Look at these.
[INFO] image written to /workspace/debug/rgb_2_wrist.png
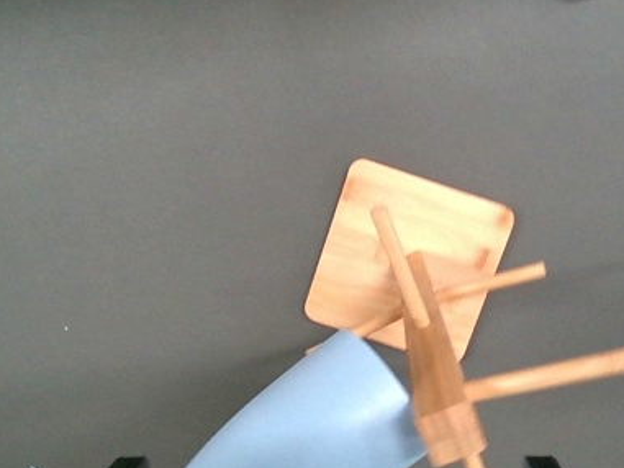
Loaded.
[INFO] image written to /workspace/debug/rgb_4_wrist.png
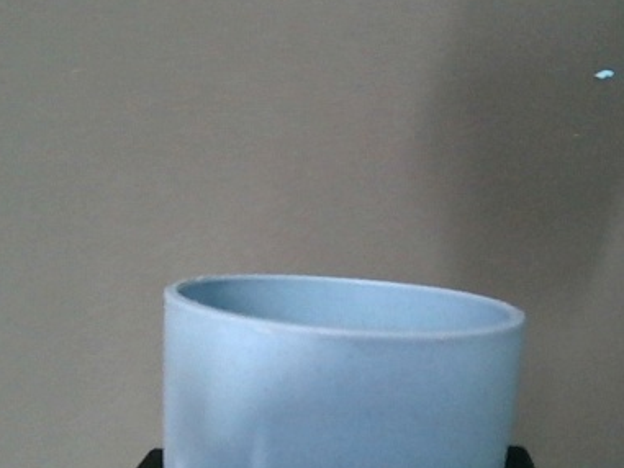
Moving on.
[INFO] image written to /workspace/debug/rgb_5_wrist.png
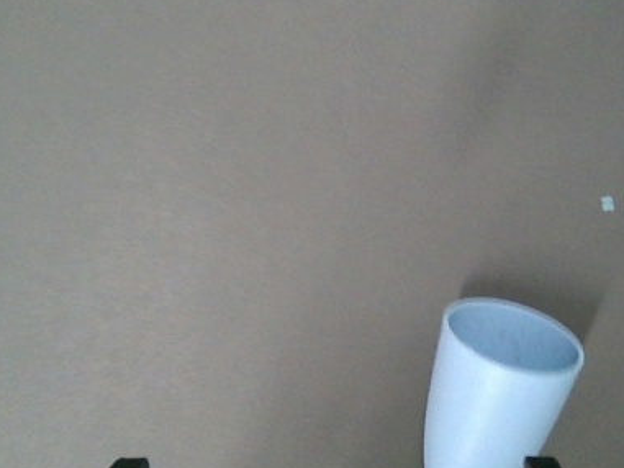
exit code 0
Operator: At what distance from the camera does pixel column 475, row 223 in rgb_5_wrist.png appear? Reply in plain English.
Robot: Pixel column 475, row 223 in rgb_5_wrist.png is at a depth of 365 millimetres.
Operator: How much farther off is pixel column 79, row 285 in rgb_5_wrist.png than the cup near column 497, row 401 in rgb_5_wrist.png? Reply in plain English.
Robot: Depth-wise, pixel column 79, row 285 in rgb_5_wrist.png exceeds the cup near column 497, row 401 in rgb_5_wrist.png by 95 millimetres.
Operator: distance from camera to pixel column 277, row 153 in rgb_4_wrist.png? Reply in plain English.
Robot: The depth of pixel column 277, row 153 in rgb_4_wrist.png is 297 millimetres.
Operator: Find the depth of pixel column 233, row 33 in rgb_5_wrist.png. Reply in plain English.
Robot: The estimated depth of pixel column 233, row 33 in rgb_5_wrist.png from the camera is 350 millimetres.
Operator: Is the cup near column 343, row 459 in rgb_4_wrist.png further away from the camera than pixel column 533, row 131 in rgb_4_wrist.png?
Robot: no
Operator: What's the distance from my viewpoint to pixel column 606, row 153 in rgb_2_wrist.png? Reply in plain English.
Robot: The z-distance from the camera to pixel column 606, row 153 in rgb_2_wrist.png is 572 millimetres.
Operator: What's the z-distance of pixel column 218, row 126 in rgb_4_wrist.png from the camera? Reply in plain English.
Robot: Relative to the camera, pixel column 218, row 126 in rgb_4_wrist.png sits at a depth of 299 millimetres.
